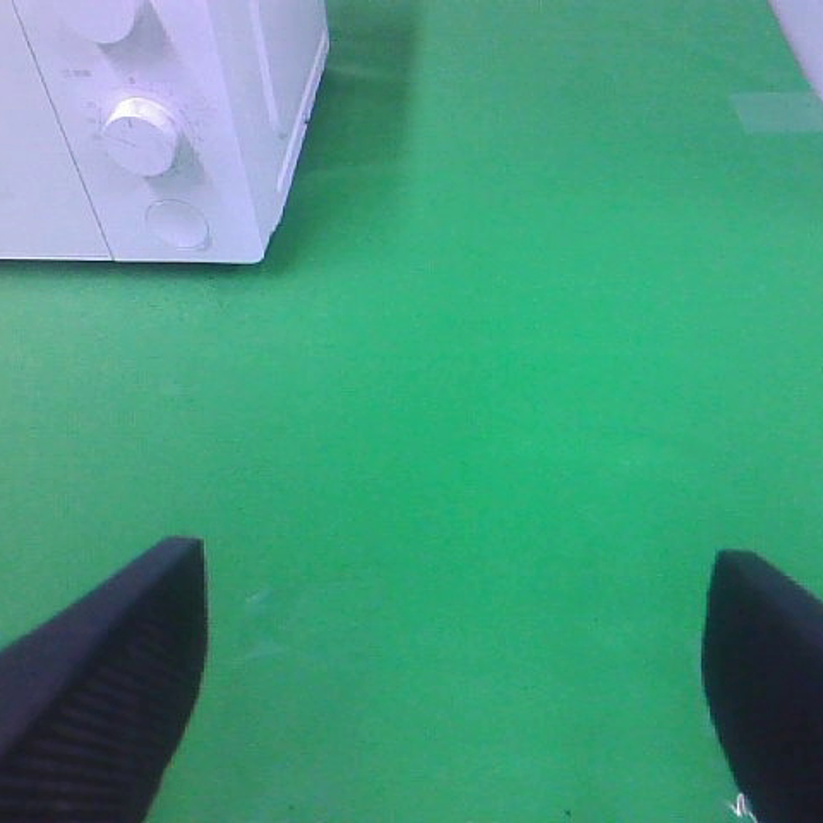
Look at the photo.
To point the jaws dead-on at the microwave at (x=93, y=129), how much should they move horizontally and vertically in the gripper's frame (meters)?
left by 0.192, up by 0.032
For the fingertips to meet the larger power knob at (x=143, y=138), what sideways, vertical and forward/back shift is required (meters)?
left by 0.160, up by 0.030, forward by 0.367
Report the distance the round button at (x=174, y=222) lies ahead of the fingertips along the gripper's heading. Measure in meters.
0.409
Looking at the image, how far left or right of the fingertips is the round button at (x=174, y=222) (meters)?
left by 0.163
